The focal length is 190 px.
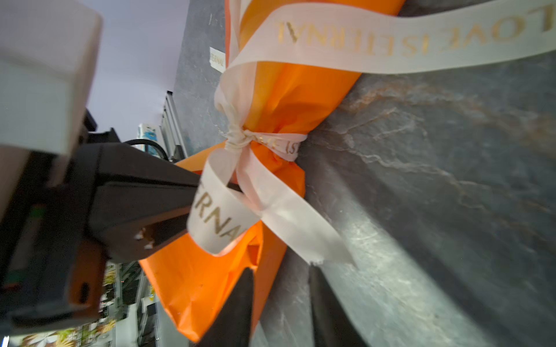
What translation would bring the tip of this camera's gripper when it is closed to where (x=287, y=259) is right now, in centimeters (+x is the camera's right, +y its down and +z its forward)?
(0.7, 2.9, 8.4)

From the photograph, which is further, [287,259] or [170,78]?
[170,78]

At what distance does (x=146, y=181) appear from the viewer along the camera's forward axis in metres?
0.107

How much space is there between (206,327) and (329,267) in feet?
0.350

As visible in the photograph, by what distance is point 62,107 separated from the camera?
6.0 cm

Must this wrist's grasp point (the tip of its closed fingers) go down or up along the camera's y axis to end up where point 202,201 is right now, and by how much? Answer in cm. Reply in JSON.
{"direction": "up", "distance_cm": 3.5}

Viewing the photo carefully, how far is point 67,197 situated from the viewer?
0.287 feet

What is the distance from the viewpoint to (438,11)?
0.100 meters

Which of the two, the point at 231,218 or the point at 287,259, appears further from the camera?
the point at 287,259

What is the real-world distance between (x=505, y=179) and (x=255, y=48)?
0.408 feet

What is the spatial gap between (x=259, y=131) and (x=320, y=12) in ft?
0.231

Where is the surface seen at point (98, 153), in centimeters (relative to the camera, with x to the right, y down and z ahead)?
(-9.4, -0.7, 10.0)

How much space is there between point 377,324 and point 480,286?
2.34 inches

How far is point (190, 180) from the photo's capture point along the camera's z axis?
11.9 cm

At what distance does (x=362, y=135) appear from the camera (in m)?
0.129

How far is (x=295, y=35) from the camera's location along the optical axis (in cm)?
9.2

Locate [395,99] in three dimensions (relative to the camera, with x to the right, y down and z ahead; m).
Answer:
(0.067, -0.037, 0.115)

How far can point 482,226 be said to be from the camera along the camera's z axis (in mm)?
87

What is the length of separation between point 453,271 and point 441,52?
97 mm

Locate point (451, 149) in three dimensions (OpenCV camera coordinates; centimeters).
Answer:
(8.3, -0.8, 9.5)

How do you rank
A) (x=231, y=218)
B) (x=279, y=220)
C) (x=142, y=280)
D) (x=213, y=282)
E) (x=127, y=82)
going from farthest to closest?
(x=142, y=280), (x=127, y=82), (x=213, y=282), (x=279, y=220), (x=231, y=218)

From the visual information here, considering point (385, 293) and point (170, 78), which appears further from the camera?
point (170, 78)

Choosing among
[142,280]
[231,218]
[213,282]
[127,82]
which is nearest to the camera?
[231,218]

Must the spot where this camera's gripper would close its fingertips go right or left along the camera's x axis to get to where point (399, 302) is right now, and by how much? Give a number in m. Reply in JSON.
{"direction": "right", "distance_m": 0.068}

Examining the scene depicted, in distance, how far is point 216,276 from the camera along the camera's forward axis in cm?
16.8

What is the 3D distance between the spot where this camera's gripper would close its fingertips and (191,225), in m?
0.050

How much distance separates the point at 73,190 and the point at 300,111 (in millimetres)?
123
